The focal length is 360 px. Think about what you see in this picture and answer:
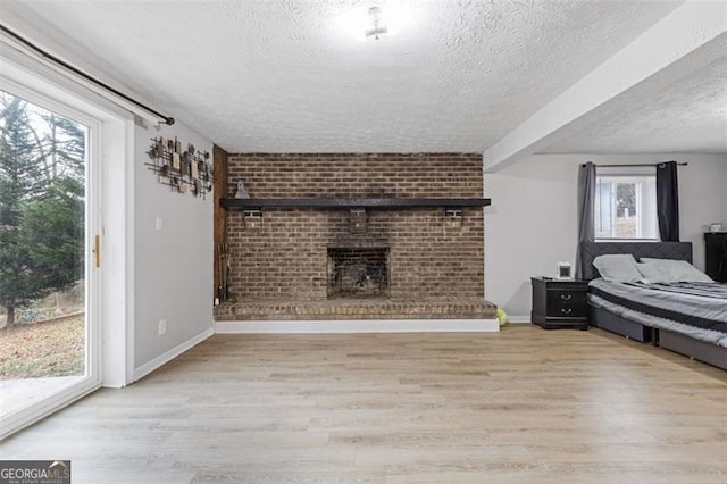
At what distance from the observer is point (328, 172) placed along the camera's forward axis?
4922 millimetres

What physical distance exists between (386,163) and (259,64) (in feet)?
8.90

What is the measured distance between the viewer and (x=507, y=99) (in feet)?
10.0

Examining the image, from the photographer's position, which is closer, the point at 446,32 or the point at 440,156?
the point at 446,32

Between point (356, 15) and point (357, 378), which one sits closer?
point (356, 15)

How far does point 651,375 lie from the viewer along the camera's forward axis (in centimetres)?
299

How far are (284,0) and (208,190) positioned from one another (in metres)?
2.94

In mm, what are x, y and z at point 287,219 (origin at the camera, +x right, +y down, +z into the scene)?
(-1019, -299, 4910)

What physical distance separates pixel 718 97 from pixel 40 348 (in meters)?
5.49

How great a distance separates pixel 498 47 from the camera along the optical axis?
222 cm

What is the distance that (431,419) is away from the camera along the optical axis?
2.23 metres

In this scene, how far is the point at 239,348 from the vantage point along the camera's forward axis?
12.5 feet

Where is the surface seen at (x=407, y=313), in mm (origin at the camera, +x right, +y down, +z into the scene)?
(540, 876, 4492)

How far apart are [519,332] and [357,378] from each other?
2.49 m

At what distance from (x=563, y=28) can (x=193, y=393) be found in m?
3.35

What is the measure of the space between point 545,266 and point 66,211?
5315 millimetres

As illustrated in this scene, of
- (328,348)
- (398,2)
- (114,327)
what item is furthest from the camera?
(328,348)

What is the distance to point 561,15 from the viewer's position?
6.31 feet

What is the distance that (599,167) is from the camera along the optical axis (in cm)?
511

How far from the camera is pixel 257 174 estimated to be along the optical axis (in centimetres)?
490

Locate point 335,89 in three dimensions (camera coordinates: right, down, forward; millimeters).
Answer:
(-217, -1189, 2832)

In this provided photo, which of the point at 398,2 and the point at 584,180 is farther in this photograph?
the point at 584,180

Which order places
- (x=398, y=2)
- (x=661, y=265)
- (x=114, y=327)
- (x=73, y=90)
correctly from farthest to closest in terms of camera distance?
(x=661, y=265)
(x=114, y=327)
(x=73, y=90)
(x=398, y=2)
